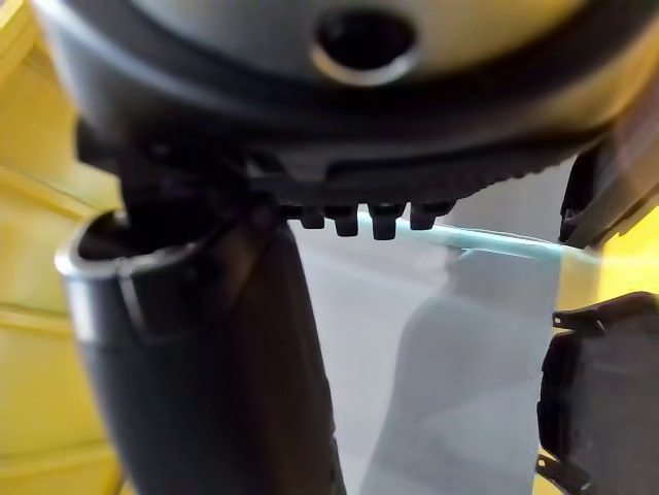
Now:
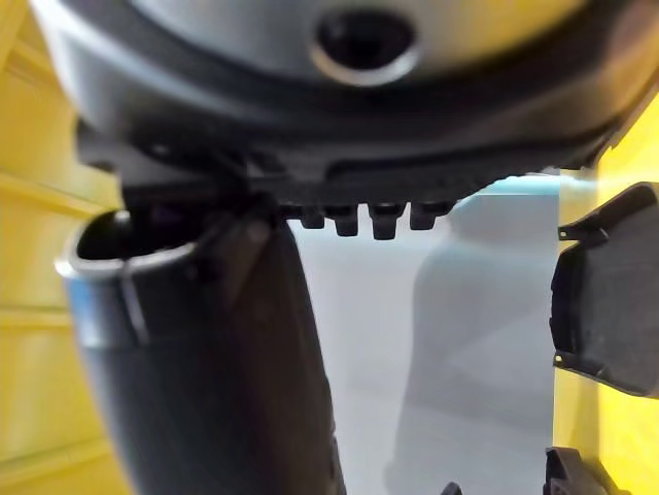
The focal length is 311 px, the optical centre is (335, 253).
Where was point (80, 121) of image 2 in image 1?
on the gripper
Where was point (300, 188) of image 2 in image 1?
on the gripper
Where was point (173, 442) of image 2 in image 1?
on the gripper
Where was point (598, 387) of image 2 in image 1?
out of view
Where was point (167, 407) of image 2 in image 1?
on the gripper
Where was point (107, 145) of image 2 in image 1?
on the gripper
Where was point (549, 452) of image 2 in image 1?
out of view
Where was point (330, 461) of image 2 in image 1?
on the gripper
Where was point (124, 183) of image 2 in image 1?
on the gripper
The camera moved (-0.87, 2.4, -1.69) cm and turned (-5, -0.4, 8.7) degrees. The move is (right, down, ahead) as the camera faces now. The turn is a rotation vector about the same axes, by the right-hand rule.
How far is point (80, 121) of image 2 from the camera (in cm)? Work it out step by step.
Match in image 1: it moves with the camera, so can't triangulate
Depth by eye ≈ 5.7 cm
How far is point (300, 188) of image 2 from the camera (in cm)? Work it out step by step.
Match in image 1: it moves with the camera, so can't triangulate
Depth by eye ≈ 6.9 cm
